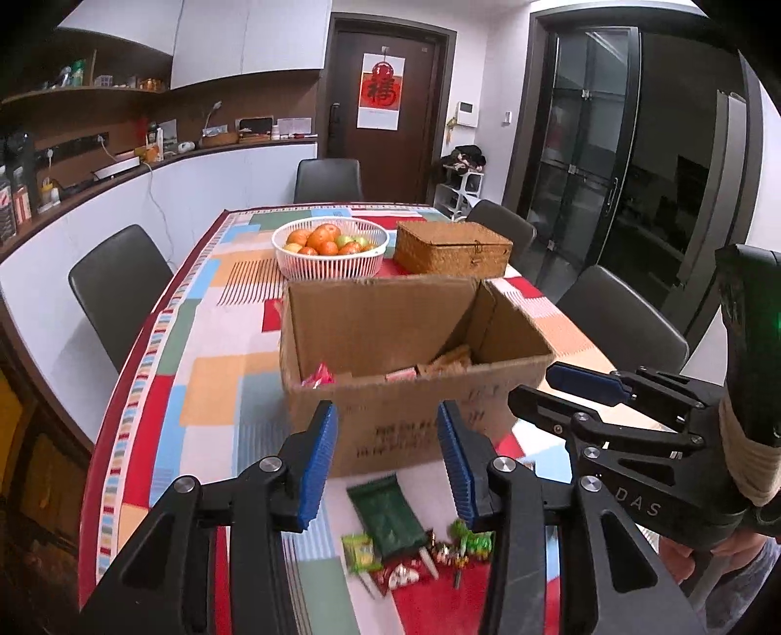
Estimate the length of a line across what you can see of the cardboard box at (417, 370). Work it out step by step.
True span ~ 19.7 cm
Opposite edges: (413, 276), (421, 462)
Apparent span = sqrt((421 - 413)**2 + (462 - 276)**2) = 186 px
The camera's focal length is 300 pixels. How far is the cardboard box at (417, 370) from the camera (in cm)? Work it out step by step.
Depth = focal length * true span / apparent span = 300 * 19.7 / 186 = 31.8 cm
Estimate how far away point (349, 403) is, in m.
0.200
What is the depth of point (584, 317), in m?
0.618
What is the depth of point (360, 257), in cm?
53.9
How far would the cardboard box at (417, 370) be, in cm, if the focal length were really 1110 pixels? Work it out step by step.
Depth = focal length * true span / apparent span = 1110 * 19.7 / 186 = 117.6 cm
